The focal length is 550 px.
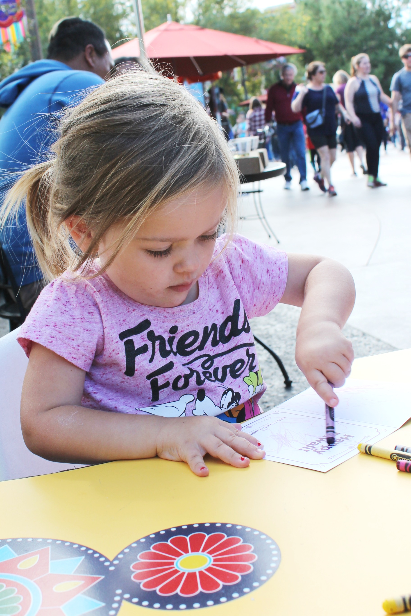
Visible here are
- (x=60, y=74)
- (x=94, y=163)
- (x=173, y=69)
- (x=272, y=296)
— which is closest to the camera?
(x=94, y=163)

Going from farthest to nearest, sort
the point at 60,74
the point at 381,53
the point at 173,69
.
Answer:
the point at 381,53 → the point at 173,69 → the point at 60,74

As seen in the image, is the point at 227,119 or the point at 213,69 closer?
the point at 213,69

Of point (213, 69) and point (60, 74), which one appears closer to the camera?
point (60, 74)

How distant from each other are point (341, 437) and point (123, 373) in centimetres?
43

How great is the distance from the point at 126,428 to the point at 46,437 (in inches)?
5.2

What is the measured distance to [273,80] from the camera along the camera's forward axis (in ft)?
103

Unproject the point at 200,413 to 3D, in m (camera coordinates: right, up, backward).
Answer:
(-0.01, -0.20, -1.04)

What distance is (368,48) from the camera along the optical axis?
2977 centimetres

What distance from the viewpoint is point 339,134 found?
14.6 meters

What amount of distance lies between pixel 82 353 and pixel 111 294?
5.7 inches

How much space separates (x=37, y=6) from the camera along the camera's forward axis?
22219 millimetres

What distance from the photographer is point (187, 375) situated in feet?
3.46

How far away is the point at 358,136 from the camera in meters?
6.96

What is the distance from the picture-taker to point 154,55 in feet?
18.1

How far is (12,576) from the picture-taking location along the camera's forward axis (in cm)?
55

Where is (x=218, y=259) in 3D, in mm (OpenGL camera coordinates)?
(29, 107, -1203)

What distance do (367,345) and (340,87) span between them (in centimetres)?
765

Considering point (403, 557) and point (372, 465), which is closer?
point (403, 557)

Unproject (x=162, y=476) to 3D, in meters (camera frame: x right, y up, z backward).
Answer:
(-0.06, -0.23, -0.74)

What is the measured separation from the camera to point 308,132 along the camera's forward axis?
7195mm

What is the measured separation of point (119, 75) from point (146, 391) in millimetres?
636

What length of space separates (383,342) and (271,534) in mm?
2396
